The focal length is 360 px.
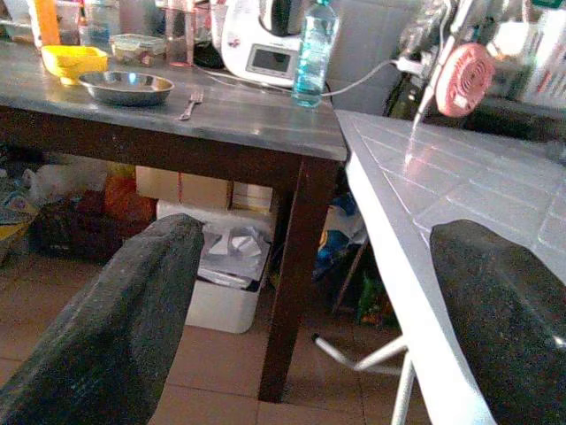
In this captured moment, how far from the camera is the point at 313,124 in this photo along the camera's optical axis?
26.08 inches

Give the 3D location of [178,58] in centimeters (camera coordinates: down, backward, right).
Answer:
(-41.3, -98.6, -29.2)

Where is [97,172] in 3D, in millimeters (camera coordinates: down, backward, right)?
(-122, -1241, -650)

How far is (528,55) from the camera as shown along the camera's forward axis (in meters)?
0.806

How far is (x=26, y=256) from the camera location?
1.240 meters

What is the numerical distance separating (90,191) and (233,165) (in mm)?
821

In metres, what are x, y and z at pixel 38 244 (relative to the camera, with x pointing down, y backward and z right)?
(0.133, -1.238, -0.858)

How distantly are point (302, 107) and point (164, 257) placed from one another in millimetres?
740

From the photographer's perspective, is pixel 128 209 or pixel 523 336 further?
pixel 128 209

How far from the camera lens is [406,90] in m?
0.955

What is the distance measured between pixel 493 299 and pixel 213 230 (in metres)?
1.033

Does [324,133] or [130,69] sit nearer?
[324,133]

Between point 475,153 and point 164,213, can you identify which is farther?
point 164,213

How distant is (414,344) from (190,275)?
0.691 feet

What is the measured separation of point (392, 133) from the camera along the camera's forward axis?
709mm

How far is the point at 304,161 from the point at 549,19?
657 mm

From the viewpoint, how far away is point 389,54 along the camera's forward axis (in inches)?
43.27

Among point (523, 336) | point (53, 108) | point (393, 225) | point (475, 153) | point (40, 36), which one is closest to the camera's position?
point (523, 336)

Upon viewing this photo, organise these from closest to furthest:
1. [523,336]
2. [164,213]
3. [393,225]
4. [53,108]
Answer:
[523,336] → [393,225] → [53,108] → [164,213]

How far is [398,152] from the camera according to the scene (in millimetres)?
595

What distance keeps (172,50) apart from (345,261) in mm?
799

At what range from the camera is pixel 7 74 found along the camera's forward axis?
649mm

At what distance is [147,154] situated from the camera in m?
0.589
